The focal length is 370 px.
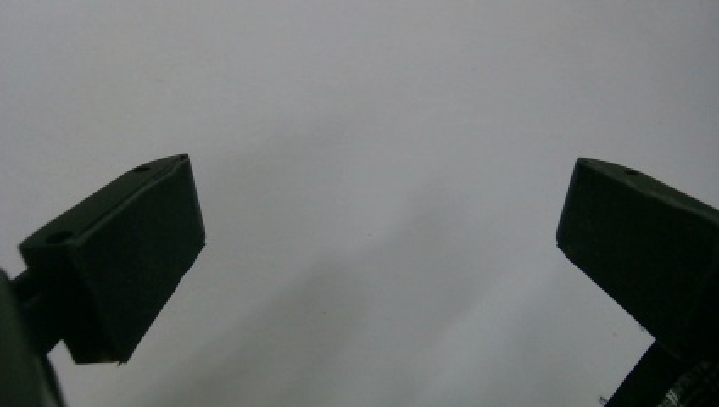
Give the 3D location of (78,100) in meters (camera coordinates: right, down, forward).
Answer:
(-0.136, -0.050, 0.176)

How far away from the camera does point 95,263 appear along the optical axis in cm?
5.8

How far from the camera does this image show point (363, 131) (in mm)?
183

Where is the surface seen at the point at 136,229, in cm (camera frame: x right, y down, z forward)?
(-4.1, 0.5, 6.7)

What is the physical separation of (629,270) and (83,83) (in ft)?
0.76

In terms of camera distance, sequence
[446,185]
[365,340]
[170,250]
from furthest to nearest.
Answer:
1. [446,185]
2. [365,340]
3. [170,250]

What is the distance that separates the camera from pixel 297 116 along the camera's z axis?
183 mm

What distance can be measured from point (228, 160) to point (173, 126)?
3.4 centimetres

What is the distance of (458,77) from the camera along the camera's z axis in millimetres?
207

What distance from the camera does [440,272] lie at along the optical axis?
0.15m

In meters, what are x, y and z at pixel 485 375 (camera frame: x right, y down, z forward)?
(0.046, 0.063, 0.134)

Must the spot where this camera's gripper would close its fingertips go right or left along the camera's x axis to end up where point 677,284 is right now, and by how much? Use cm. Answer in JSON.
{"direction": "right", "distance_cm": 4.8}

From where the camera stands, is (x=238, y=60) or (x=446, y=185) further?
(x=238, y=60)

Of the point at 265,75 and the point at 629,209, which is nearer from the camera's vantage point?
the point at 629,209

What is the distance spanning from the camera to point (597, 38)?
0.776 ft

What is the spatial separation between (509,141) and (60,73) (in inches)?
9.03

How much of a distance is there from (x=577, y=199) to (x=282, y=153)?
0.411ft

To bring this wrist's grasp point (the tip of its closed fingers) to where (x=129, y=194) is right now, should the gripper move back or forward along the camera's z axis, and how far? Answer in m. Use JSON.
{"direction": "back", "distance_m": 0.040}

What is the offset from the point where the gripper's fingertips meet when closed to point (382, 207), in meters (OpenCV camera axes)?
(0.005, 0.006, 0.055)

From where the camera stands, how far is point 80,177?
0.513ft

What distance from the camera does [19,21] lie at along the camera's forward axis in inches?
7.80

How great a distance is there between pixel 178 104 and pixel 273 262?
0.10m

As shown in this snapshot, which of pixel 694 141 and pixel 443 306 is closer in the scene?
pixel 443 306

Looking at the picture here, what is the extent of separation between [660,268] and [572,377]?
0.09 metres

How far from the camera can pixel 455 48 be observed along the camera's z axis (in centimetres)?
21.9

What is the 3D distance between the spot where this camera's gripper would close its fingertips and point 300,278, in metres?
0.06

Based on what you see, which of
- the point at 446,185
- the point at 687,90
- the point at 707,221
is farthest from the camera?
the point at 687,90
